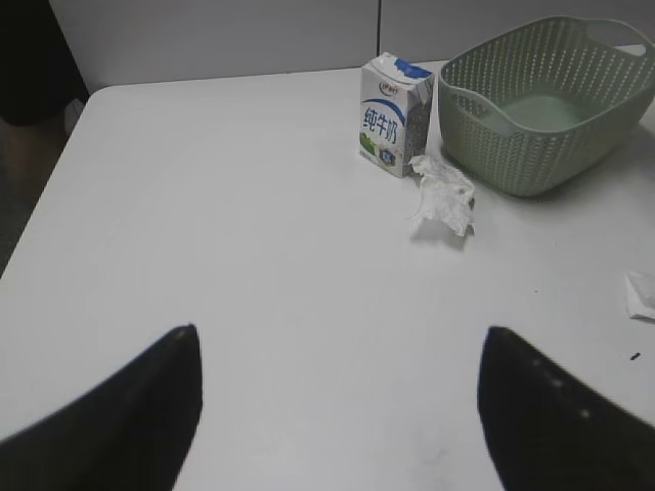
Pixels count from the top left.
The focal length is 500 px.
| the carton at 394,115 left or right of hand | right |
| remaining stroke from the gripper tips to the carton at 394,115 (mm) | 401 |
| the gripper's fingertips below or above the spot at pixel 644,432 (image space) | above |
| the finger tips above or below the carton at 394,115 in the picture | below |
